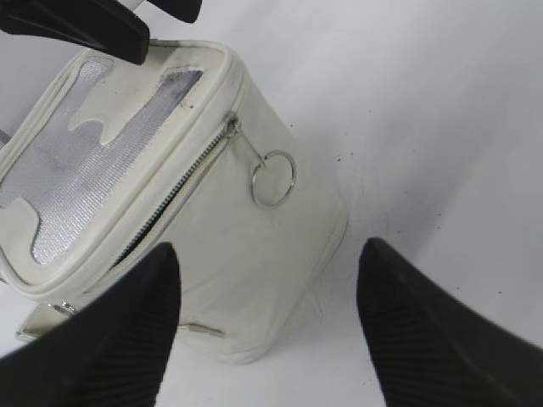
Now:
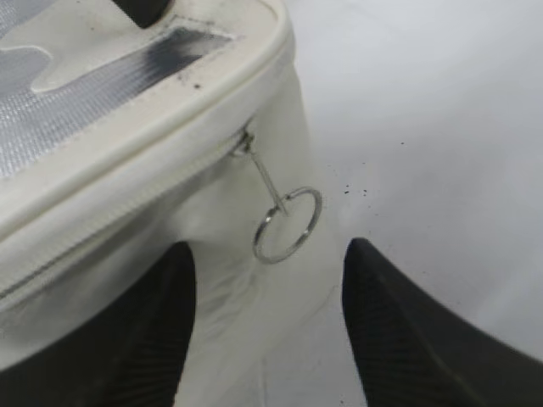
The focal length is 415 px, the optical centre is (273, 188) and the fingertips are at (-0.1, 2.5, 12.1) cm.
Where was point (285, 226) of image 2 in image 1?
[279, 182]
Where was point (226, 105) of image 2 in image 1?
[209, 109]
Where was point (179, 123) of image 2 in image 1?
[188, 128]
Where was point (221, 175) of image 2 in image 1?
[222, 150]
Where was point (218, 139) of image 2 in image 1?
[210, 129]
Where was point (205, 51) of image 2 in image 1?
[190, 85]
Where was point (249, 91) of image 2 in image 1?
[219, 98]
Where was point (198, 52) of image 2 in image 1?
[186, 87]
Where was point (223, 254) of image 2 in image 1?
[239, 208]
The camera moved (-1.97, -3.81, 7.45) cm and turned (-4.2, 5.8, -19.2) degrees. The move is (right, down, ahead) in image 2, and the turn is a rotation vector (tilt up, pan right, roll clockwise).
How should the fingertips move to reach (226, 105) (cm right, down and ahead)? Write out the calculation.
In image 1: (209, 109)
Lens distortion: small
With the camera's turn undone = (209, 109) rotated by (4.2, -5.8, 19.2) degrees = (200, 51)
Parallax in y = 51 - 105 = -54 px
Pixels from centre = 51 - 188 = -137 px
Depth = (focal length × move down - pixels from centre × move ahead) / parallax = (415 × (-3.81) - (-137) × 7.45) / (-54) = (-1581.15 - (-1020.65)) / (-54) = -560.5 / (-54) = 10.4 cm
Right of the camera = (x - centre x) × depth / focal length = (226 - 273) × 10.4 / 415 = -1.2 cm
Down from the camera = (y - centre y) × depth / focal length = (105 - 188) × 10.4 / 415 = -2.1 cm
Offset = (right, down, depth) - fingertips = (-1.2, -2.1, 10.4) - (-0.1, 2.5, 12.1) = (-1.1, -4.6, -1.7) cm
Would closing now pinch that exact spot? no
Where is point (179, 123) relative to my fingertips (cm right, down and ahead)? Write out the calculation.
In image 1: (188, 128)
Lens distortion: small
With the camera's turn undone = (188, 128) rotated by (4.2, -5.8, 19.2) degrees = (173, 62)
Parallax in y = 62 - 123 = -61 px
Pixels from centre = 62 - 188 = -126 px
Depth = (focal length × move down - pixels from centre × move ahead) / parallax = (415 × (-3.81) - (-126) × 7.45) / (-61) = (-1581.15 - (-938.7)) / (-61) = -642.45 / (-61) = 10.5 cm
Right of the camera = (x - centre x) × depth / focal length = (179 - 273) × 10.5 / 415 = -2.4 cm
Down from the camera = (y - centre y) × depth / focal length = (123 - 188) × 10.5 / 415 = -1.6 cm
Offset = (right, down, depth) - fingertips = (-2.4, -1.6, 10.5) - (-0.1, 2.5, 12.1) = (-2.3, -4.1, -1.6) cm
Would closing now pinch that exact spot? no
